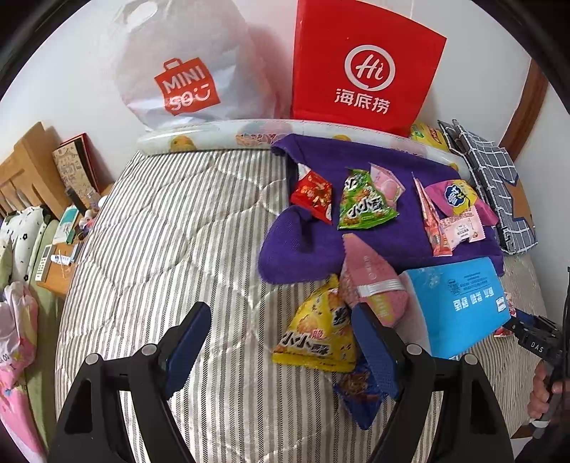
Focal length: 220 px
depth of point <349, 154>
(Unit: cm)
30.1 cm

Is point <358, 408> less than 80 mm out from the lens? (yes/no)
No

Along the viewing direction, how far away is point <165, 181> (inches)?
10.9 in

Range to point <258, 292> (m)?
0.202 m

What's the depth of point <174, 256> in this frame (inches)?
8.5 in

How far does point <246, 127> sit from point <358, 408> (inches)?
14.0 in

